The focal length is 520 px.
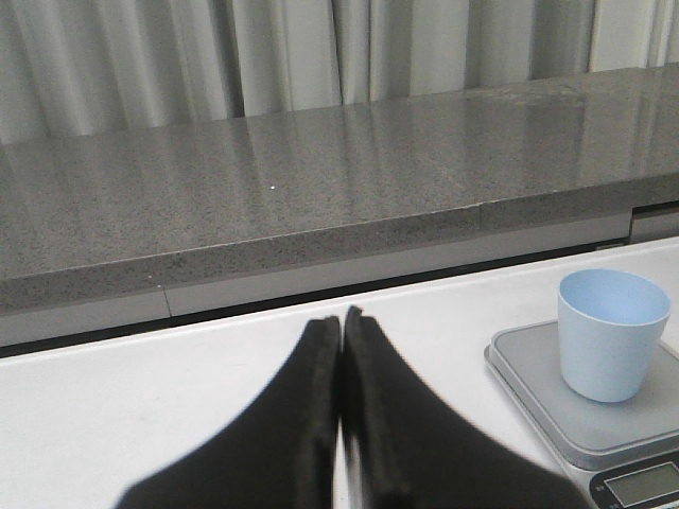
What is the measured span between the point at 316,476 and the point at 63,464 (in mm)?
469

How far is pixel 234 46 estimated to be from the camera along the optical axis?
1.101 m

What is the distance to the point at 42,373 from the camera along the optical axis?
0.549m

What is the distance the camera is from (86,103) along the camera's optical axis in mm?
1045

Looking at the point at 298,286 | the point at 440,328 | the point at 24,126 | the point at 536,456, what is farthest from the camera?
the point at 24,126

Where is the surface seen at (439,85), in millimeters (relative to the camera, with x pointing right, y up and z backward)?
(232, 340, -1218)

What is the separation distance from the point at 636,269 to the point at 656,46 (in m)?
0.856

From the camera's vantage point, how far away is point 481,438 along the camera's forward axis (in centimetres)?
6.8

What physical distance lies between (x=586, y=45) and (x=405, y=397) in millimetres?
1352

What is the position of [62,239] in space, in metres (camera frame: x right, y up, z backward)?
(-0.332, -0.010, -0.626)

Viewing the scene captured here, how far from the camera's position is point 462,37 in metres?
1.162

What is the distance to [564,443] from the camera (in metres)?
0.384

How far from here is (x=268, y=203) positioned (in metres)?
0.674

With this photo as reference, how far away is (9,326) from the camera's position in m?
0.572

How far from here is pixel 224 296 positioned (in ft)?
1.996

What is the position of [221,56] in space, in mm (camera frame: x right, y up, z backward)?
(-247, 361, -1084)

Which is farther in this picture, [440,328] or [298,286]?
[298,286]

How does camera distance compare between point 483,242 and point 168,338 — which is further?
point 483,242

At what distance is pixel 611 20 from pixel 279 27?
757mm

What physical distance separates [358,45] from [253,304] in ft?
2.340

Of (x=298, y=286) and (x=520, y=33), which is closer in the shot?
(x=298, y=286)

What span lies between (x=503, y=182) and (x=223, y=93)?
68.0cm

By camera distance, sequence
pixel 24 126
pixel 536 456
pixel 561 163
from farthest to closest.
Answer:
pixel 24 126 → pixel 561 163 → pixel 536 456
